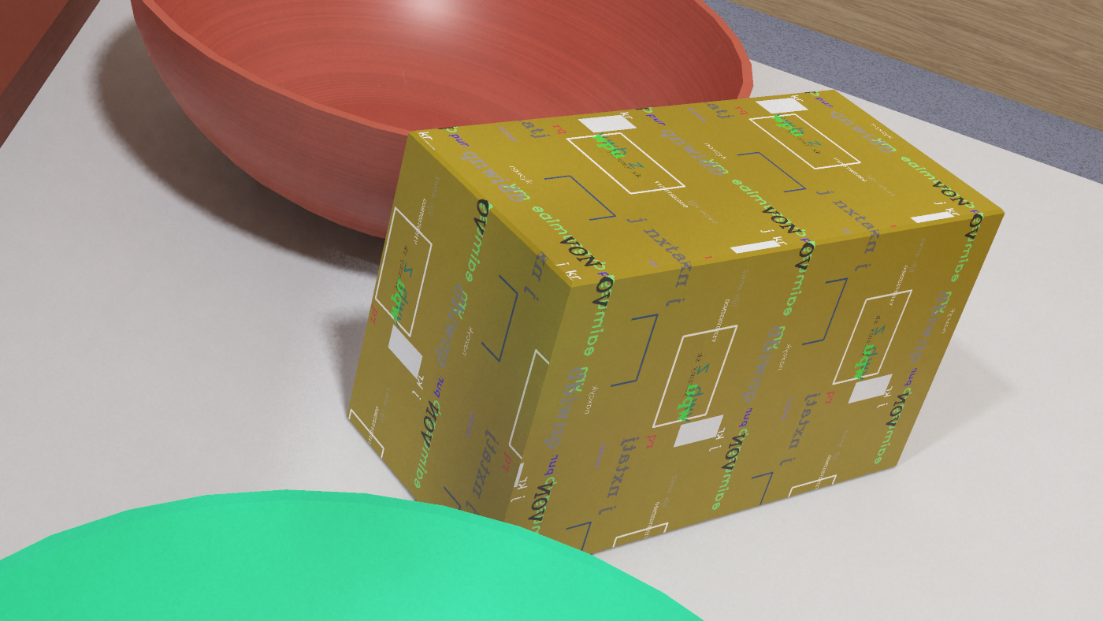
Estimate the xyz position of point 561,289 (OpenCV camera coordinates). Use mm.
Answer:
(2, -4, 333)

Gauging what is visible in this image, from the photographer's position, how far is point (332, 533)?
1.072 feet

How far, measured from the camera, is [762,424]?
39.7cm

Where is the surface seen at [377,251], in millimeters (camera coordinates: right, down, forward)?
(-47, -16, 474)

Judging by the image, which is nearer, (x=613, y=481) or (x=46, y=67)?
(x=613, y=481)

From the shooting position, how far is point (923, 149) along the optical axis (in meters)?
0.621

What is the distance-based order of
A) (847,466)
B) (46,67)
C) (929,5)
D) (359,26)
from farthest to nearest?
1. (929,5)
2. (359,26)
3. (46,67)
4. (847,466)

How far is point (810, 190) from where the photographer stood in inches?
15.32

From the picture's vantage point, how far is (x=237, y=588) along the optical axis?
319 mm

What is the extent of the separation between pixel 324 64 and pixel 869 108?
21.1 centimetres

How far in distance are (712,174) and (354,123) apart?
0.286 ft

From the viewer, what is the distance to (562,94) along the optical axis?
550 millimetres

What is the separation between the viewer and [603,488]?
0.375 m

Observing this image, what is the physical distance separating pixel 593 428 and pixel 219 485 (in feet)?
0.272

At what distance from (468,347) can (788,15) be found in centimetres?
258.6

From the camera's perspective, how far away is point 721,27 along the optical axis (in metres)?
0.517

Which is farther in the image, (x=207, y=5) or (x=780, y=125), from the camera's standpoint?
(x=207, y=5)
